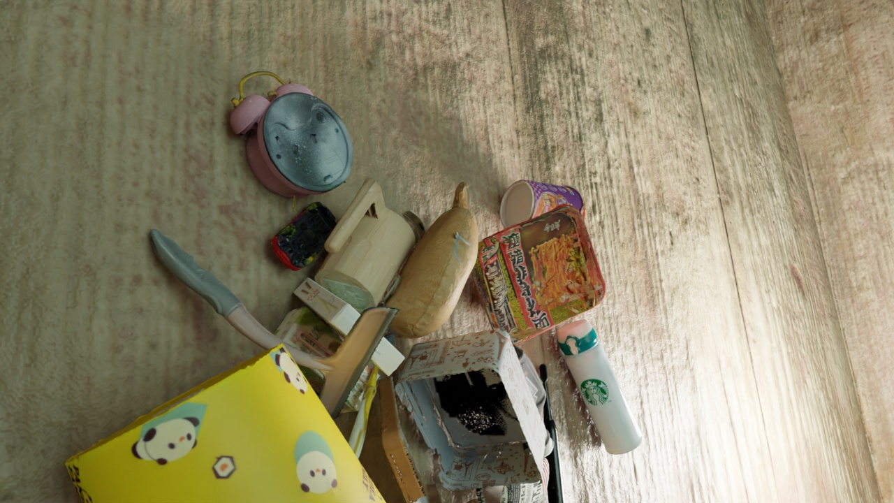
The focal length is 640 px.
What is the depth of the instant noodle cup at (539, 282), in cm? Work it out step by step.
Opposite edges: (480, 297), (594, 252)
Real span across the view: about 17.9 cm
Span in pixels = sqrt((594 - 480)^2 + (297 - 252)^2) = 123 px
Distance = focal length * real span / span in pixels = 640 * 17.9 / 123 = 93.1 cm
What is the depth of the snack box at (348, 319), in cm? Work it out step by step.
Opposite edges: (302, 282), (398, 367)
Real span across the view: about 13.5 cm
Span in pixels = sqrt((398 - 302)^2 + (367 - 282)^2) = 128 px
Distance = focal length * real span / span in pixels = 640 * 13.5 / 128 = 67.5 cm
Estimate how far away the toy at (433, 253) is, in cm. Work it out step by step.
Opposite edges: (468, 184), (395, 333)
Real span across the view: about 20.3 cm
Span in pixels = sqrt((468 - 395)^2 + (333 - 184)^2) = 166 px
Distance = focal length * real span / span in pixels = 640 * 20.3 / 166 = 78.3 cm
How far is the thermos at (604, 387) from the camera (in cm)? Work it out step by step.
Opposite edges: (569, 323), (627, 452)
Real span across the view: about 23.1 cm
Span in pixels = sqrt((627 - 569)^2 + (452 - 323)^2) = 141 px
Distance = focal length * real span / span in pixels = 640 * 23.1 / 141 = 104.9 cm
